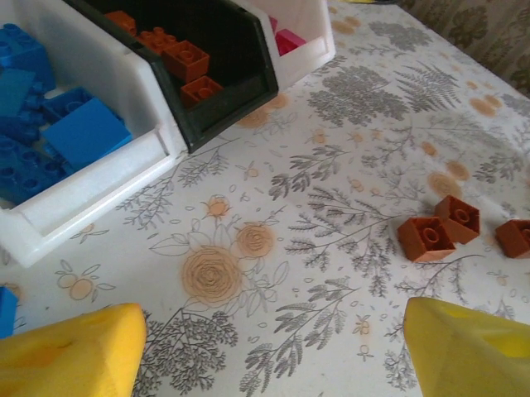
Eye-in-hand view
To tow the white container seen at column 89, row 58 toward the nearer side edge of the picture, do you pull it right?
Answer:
No
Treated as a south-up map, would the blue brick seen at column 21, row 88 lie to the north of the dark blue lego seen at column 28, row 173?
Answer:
No
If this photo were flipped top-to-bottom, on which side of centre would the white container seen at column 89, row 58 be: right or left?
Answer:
Left
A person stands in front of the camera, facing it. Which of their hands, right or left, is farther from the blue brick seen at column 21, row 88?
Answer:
Left
